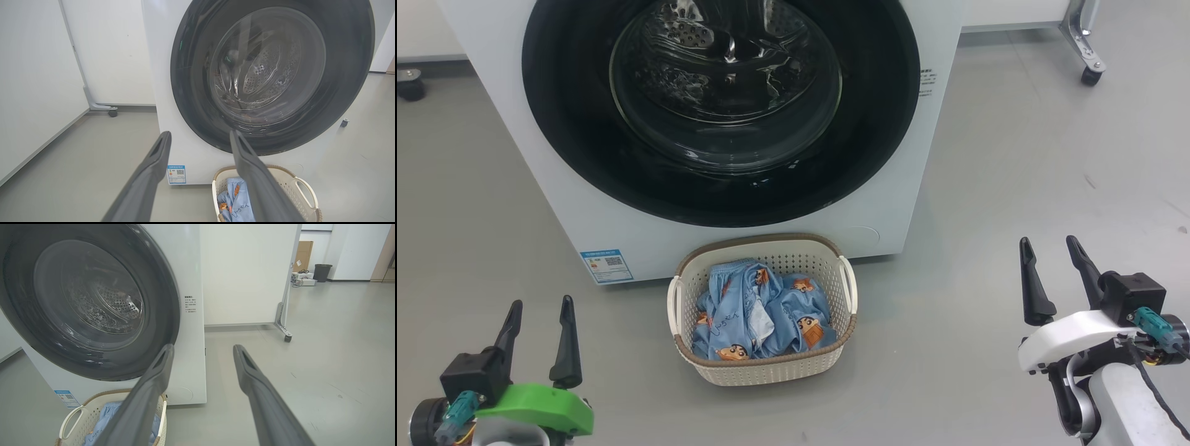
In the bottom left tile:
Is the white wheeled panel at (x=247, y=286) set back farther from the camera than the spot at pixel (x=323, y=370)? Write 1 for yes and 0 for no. 1
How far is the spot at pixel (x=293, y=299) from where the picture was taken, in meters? Around 1.824m.
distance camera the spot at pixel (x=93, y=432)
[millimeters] Around 445mm.
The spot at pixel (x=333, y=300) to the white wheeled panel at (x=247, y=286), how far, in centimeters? Around 150.2cm.
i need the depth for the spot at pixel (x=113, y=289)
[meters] Around 0.416m.
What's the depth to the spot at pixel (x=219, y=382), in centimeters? Around 73.8cm.
